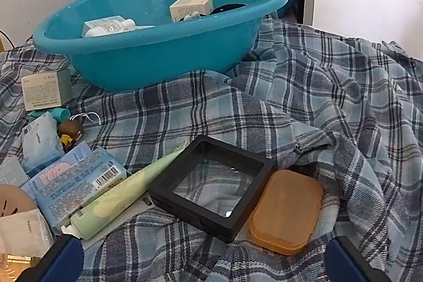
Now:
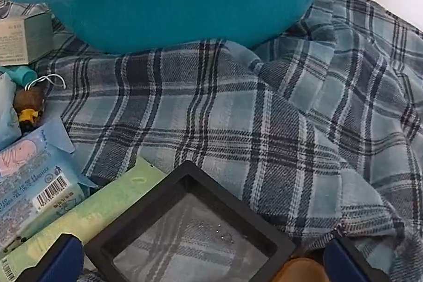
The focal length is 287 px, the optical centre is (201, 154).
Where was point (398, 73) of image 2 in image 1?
[326, 69]
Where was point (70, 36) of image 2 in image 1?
[86, 86]
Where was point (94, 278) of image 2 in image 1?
[154, 211]
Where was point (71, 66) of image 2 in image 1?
[99, 102]
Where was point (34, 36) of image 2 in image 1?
[62, 85]
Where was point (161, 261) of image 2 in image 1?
[196, 192]
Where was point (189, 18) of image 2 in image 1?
[181, 57]
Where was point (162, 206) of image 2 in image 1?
[190, 161]
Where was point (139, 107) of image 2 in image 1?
[156, 120]
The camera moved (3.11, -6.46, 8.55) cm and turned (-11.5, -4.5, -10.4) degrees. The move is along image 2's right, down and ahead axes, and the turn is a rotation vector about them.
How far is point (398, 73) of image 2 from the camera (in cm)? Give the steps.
Same point in image 1: (326, 69)
Lens distortion: too large to triangulate
Depth by eye ≈ 19.9 cm
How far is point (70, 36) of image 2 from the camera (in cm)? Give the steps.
Same point in image 1: (86, 86)
Lens distortion: too large to triangulate
Depth by eye ≈ 25.5 cm
